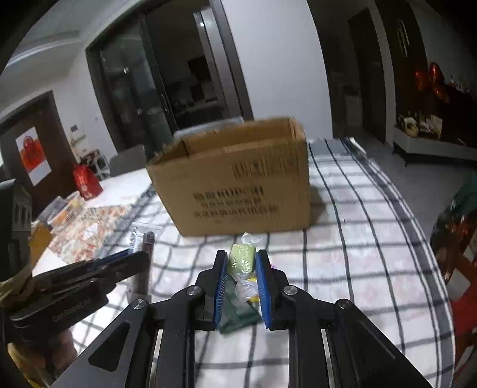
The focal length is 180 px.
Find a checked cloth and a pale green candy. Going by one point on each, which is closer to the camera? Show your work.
Checked cloth: at (363, 249), depth ≈ 22.1 cm
Pale green candy: at (242, 253), depth ≈ 12.0 cm
Compare the depths: 12.0 < 22.1
Closer: pale green candy
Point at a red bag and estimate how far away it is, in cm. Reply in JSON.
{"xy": [88, 185], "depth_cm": 69.1}
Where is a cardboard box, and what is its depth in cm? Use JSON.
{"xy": [235, 179], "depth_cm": 23.8}
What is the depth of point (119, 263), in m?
0.12
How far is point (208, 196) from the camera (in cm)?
26.2
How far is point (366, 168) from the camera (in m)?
0.38
